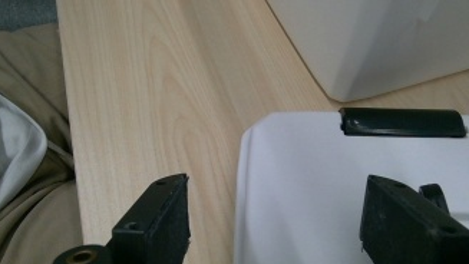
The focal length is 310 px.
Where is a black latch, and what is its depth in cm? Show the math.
Pixel: (400, 122)
Edges: (341, 121), (463, 124)
Size in pixels = sqrt((463 - 341)**2 + (124 - 121)**2) = 122 px
Real size ~ 6.7 cm
Distance = focal length * real size / size in pixels = 310 * 6.7 / 122 = 17.0 cm
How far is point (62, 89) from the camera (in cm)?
32.6
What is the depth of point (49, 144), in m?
0.308
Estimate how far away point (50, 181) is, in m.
0.299
